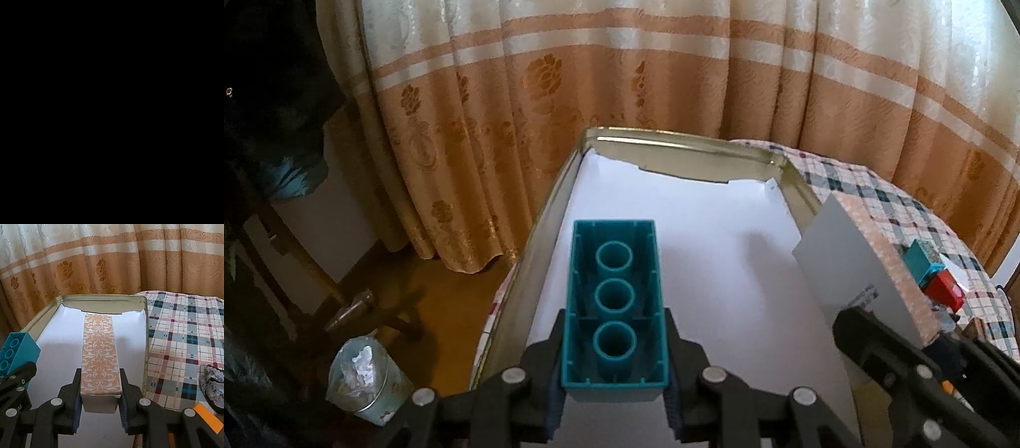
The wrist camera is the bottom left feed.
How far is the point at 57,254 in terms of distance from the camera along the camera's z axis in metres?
0.510

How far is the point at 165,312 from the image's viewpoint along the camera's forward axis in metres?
0.320

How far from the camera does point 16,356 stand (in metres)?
0.139

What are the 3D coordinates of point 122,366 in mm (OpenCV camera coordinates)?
(15, 43, 211)

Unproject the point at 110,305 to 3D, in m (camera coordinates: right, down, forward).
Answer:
(-0.003, -0.064, 0.314)

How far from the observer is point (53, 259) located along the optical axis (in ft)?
1.691

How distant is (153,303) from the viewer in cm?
34.7

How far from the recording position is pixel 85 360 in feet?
0.331

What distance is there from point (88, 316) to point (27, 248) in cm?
64.9

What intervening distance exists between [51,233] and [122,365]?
0.559m

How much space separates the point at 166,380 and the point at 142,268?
1.242 ft

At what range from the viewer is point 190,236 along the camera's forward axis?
30.0cm

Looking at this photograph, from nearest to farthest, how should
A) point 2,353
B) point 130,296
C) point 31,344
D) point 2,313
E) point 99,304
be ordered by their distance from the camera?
point 2,353
point 31,344
point 130,296
point 99,304
point 2,313

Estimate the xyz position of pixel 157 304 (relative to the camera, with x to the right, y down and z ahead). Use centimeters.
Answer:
(10.9, -7.3, 34.2)

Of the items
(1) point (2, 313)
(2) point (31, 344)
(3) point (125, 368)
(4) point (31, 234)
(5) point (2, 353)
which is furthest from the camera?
(1) point (2, 313)

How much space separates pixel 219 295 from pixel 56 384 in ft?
1.530

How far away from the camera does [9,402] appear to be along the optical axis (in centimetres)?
7.7

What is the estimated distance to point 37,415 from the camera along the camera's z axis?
0.202 ft

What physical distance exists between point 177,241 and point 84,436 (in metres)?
0.471

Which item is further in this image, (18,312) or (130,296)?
(18,312)

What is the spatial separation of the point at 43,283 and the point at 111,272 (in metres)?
0.347

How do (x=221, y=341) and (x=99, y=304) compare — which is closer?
(x=221, y=341)
